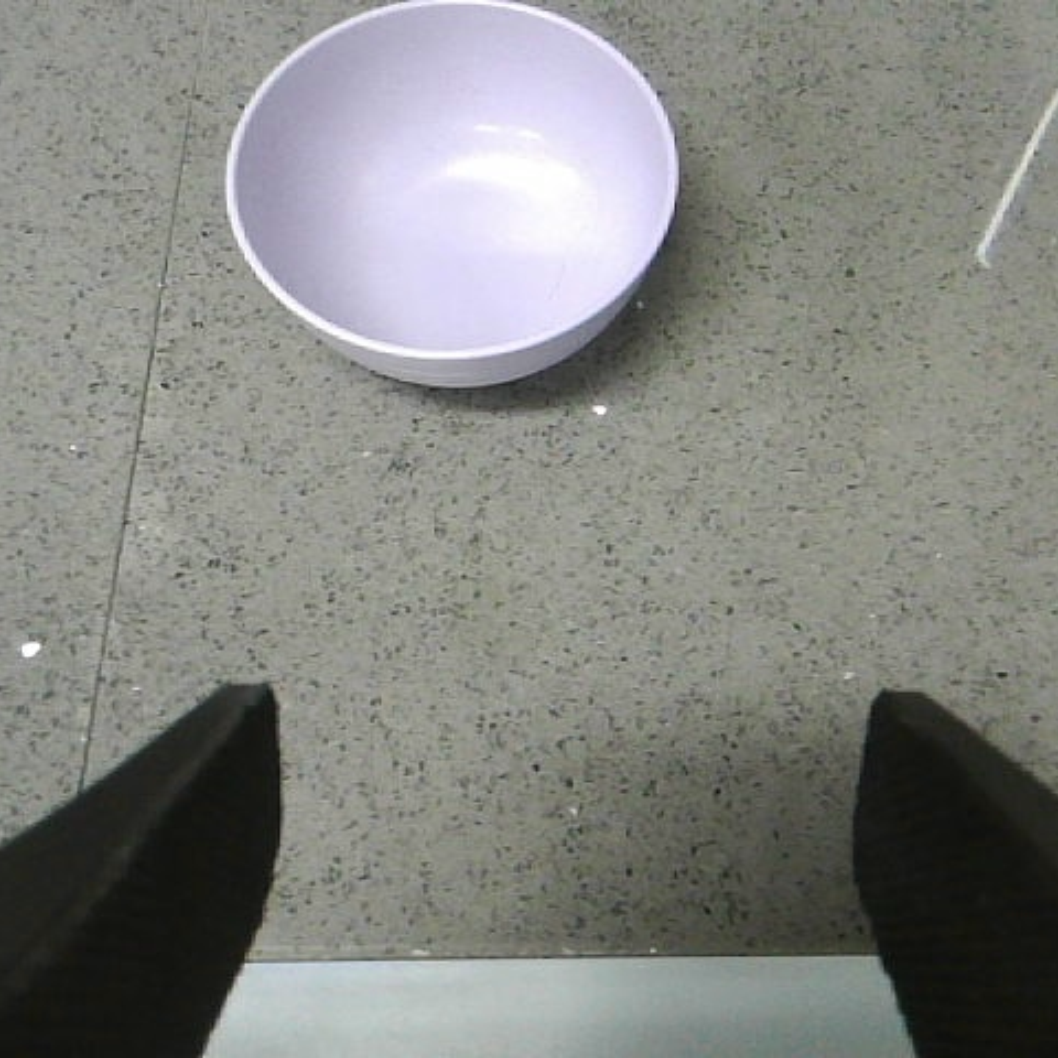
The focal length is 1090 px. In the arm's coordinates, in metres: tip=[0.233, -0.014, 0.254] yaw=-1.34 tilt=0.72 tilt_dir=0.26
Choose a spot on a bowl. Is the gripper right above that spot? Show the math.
Bowl: at (455, 170)
Spot straight below the gripper: (577, 840)
Offset right in the picture ~ -0.045 m
Offset up in the picture ~ 0.218 m
Picture right, in the arm's axes = (cos(yaw), sin(yaw)) = (cos(-1.34), sin(-1.34)) = (0.229, -0.973)
Picture up, in the arm's axes = (-sin(yaw), cos(yaw)) = (0.973, 0.229)
Move = offset right * picture right + offset up * picture up = -0.045 * (0.229, -0.973) + 0.218 * (0.973, 0.229) = (0.202, 0.094) m
Goal = tip + move = (0.233, -0.014) + (0.202, 0.094) = (0.435, 0.080) m
Length of the move = sqrt(0.202**2 + 0.094**2) = 0.223 m
Lined up (within 0.02 m)? 0.223 >= 0.02, so no
